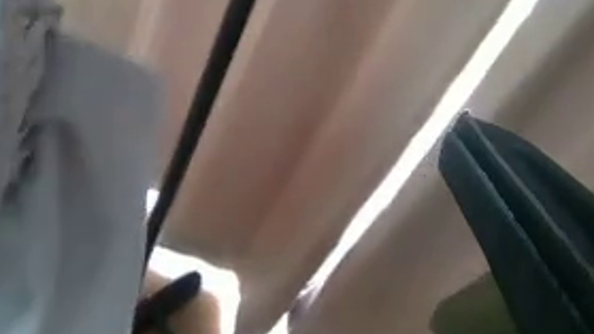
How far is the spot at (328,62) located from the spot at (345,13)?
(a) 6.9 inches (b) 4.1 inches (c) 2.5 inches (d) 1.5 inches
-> (c)
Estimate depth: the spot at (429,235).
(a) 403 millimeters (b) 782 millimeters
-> (b)
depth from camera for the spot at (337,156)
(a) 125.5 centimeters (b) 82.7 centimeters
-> (b)
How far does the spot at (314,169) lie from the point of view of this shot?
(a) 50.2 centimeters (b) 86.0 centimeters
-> (b)
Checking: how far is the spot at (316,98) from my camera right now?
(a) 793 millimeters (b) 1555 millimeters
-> (a)
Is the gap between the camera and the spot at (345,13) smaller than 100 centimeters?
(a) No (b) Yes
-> (b)
